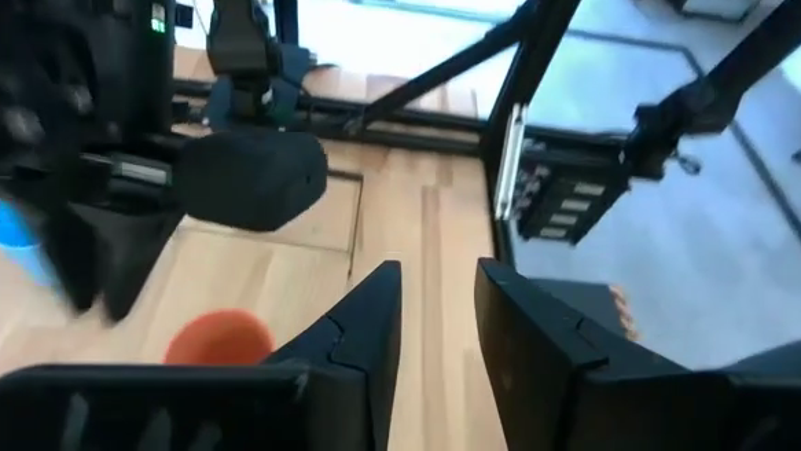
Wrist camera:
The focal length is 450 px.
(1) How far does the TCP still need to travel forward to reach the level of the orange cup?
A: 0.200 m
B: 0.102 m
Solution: A
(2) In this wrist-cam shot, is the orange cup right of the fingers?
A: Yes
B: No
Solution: B
